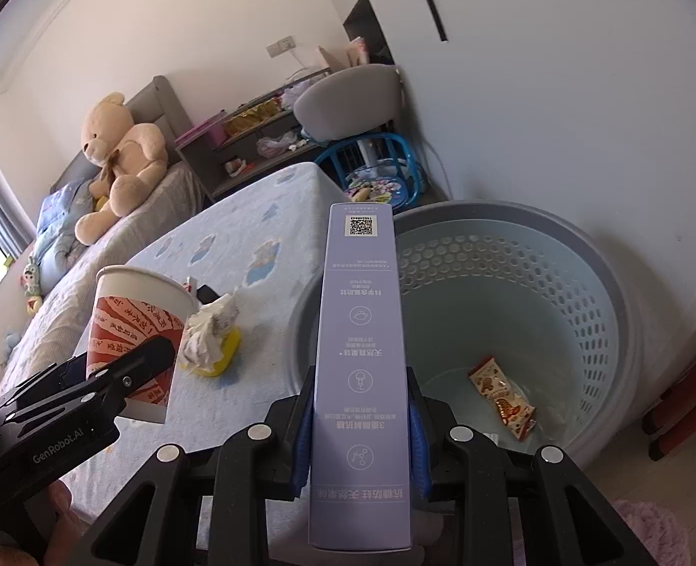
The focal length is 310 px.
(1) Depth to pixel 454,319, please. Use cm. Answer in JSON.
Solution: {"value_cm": 35.8}
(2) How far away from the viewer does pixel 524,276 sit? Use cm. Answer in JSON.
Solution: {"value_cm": 27.8}
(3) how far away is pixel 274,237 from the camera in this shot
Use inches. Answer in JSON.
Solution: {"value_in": 16.8}
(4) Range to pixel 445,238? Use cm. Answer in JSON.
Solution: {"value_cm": 30.1}
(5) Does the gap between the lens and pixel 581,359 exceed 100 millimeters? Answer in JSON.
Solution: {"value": true}
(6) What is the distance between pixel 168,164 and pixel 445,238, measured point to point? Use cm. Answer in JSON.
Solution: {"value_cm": 182.9}
